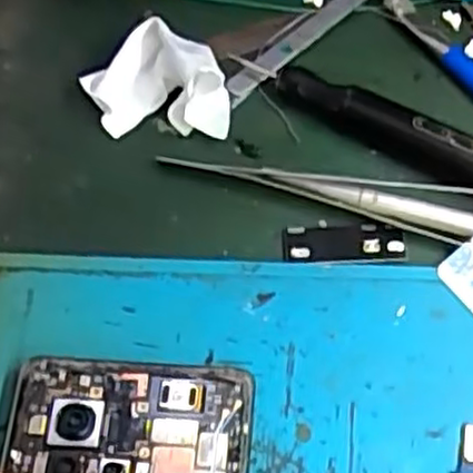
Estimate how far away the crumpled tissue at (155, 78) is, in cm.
30.6
